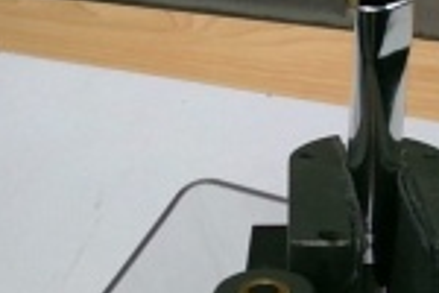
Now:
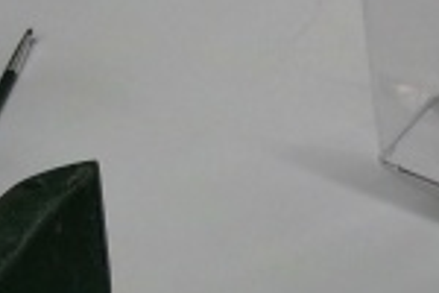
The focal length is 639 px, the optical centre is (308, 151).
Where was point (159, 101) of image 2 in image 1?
out of view
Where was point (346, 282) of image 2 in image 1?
out of view
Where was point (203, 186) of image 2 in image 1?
out of view
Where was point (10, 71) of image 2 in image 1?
out of view
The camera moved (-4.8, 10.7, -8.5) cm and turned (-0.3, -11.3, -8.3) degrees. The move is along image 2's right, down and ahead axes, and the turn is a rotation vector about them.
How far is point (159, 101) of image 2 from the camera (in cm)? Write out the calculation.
Match in image 1: out of view, so can't triangulate
Depth ≈ 35.0 cm
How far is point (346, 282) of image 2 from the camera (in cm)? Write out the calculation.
Match in image 1: out of view, so can't triangulate
Depth ≈ 24.2 cm
